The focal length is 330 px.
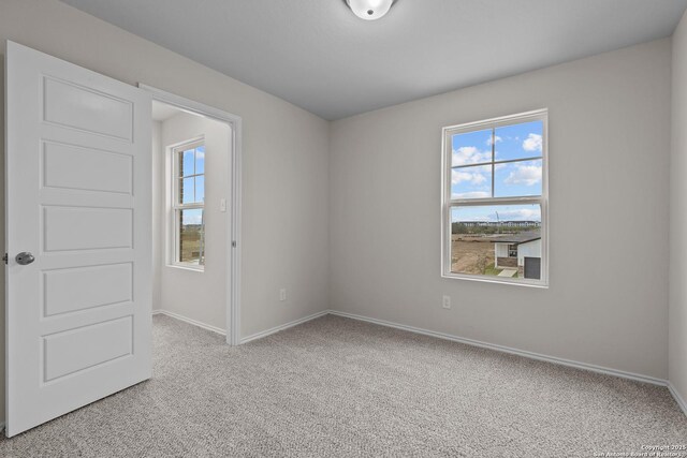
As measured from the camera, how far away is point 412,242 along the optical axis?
11.4 feet

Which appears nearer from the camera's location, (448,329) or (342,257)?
(448,329)

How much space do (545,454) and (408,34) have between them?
8.63 ft

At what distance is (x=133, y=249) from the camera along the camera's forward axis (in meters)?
2.24

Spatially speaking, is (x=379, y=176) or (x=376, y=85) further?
(x=379, y=176)

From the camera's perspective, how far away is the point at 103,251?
2082mm

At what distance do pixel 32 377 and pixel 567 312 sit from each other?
362cm

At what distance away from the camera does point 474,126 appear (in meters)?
3.14

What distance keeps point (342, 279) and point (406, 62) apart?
2.50 metres

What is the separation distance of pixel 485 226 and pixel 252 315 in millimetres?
2427

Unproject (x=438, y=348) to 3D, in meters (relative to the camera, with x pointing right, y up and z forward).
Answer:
(0.88, -1.11, 3.02)

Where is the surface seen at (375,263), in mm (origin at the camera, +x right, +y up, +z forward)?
(366, -397, 3770)

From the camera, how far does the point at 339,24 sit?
2.17 metres

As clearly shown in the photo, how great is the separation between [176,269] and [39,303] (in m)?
2.19

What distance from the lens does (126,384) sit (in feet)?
7.25

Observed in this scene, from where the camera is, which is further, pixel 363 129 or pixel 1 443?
pixel 363 129

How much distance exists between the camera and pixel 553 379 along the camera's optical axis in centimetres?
240

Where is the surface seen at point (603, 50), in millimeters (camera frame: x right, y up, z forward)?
(1946, 1332, 2436)

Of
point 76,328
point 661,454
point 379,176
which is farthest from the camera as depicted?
point 379,176

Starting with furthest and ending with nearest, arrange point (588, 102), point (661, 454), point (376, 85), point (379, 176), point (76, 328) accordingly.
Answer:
point (379, 176), point (376, 85), point (588, 102), point (76, 328), point (661, 454)

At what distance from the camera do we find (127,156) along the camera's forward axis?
2.20m

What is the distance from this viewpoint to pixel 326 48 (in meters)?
2.47

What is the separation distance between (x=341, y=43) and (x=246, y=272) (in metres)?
2.16
